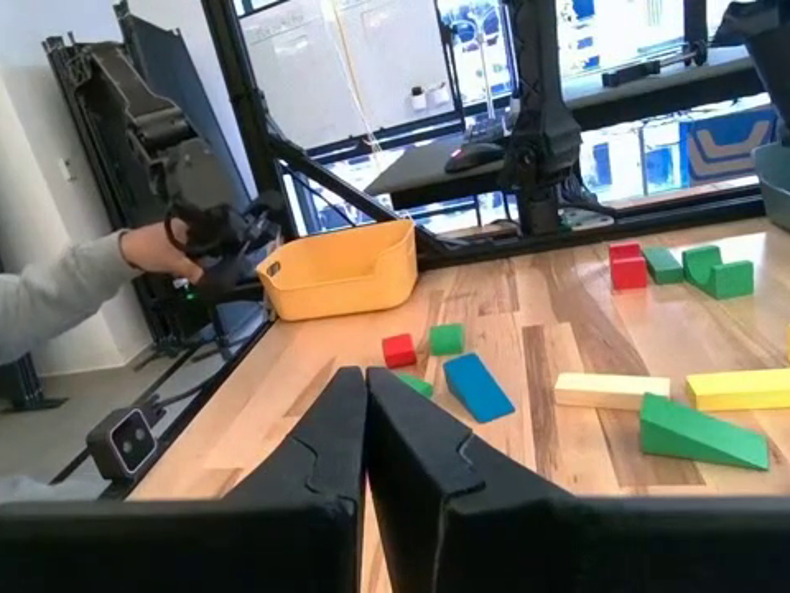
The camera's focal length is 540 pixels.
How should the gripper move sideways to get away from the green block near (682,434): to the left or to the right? Left.
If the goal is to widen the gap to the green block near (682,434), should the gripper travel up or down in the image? Up.
